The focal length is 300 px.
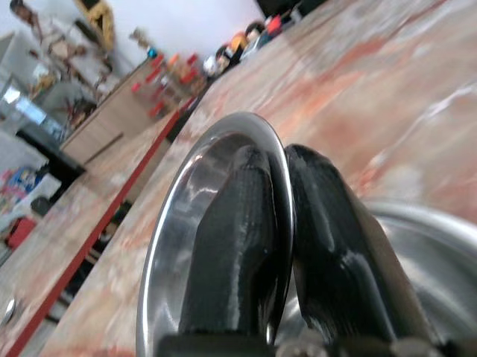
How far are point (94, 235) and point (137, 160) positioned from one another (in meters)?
0.265

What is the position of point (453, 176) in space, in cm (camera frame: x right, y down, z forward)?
(13.1, 0.2, 18.1)

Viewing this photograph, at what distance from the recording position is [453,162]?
0.618 ft

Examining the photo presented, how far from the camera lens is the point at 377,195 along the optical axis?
0.208m

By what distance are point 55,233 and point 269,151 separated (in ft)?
3.456

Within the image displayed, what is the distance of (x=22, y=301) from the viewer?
65.6 cm

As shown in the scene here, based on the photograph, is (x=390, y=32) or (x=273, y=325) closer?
(x=273, y=325)

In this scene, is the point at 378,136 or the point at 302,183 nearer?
the point at 302,183

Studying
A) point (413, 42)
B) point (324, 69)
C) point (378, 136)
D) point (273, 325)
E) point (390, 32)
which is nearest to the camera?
point (273, 325)

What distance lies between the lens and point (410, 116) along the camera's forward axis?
24.3 centimetres

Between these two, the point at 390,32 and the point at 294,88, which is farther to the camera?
the point at 294,88

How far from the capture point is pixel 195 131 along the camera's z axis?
2.170ft

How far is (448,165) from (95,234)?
0.687 meters

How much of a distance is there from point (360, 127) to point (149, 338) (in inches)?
9.39

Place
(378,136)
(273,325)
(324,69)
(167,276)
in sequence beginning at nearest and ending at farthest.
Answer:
(273,325)
(167,276)
(378,136)
(324,69)

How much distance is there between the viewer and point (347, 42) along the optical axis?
16.98 inches

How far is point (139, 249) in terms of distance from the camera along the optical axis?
429 mm

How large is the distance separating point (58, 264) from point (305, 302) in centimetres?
74.9

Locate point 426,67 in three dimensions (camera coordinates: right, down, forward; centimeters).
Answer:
(17.2, -9.6, 27.1)

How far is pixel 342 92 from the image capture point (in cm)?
34.2

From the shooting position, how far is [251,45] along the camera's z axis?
1.386 m

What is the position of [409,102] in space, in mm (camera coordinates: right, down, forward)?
(147, -61, 255)

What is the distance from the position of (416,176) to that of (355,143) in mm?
74
